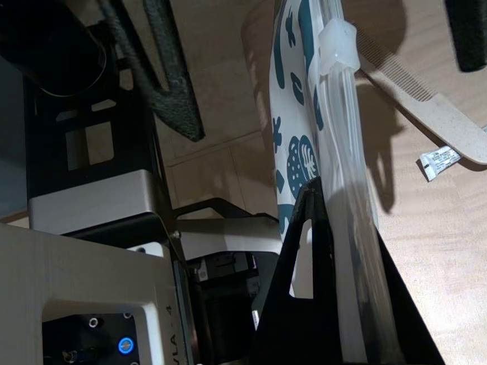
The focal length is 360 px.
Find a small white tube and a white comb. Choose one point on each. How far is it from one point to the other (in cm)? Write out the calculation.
Small white tube: at (441, 160), depth ≈ 25.3 cm
White comb: at (429, 108), depth ≈ 26.1 cm
Offset in the image plane ≈ 3.8 cm
Depth offset = 26.1 − 25.3 = 0.8 cm
Straight-line distance = √(offset in the image plane² + depth offset²) = √(3.8² + 0.8²) = 3.9 cm
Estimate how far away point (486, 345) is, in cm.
22.7
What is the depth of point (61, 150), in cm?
42.0
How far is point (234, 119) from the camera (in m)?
1.131
